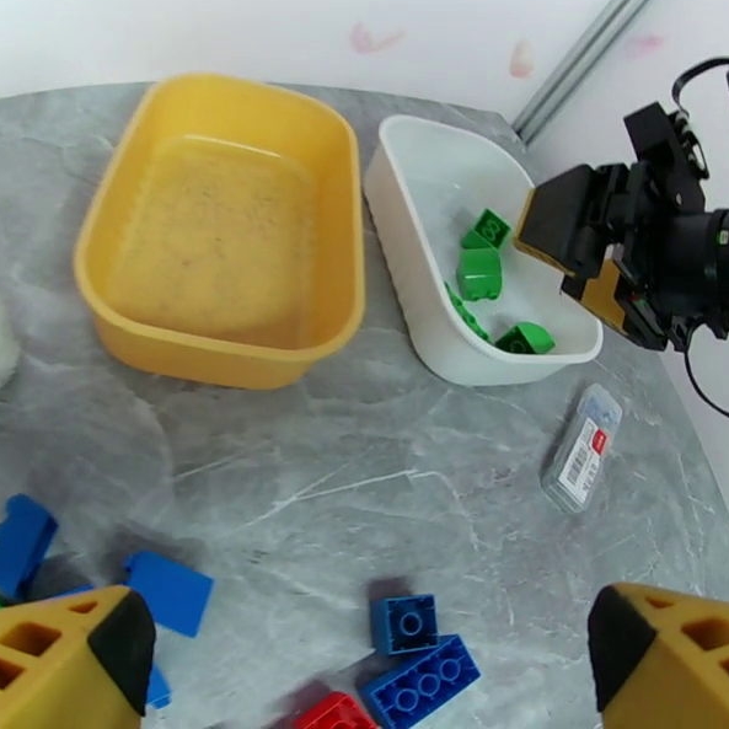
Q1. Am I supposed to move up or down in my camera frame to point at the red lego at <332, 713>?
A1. down

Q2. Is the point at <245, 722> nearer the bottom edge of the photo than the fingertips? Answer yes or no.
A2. yes

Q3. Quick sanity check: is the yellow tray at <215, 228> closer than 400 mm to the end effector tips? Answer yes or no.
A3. yes

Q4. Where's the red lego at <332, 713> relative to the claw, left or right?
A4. left

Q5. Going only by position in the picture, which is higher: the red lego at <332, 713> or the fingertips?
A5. the fingertips

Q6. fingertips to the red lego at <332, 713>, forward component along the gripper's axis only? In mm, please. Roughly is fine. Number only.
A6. 57

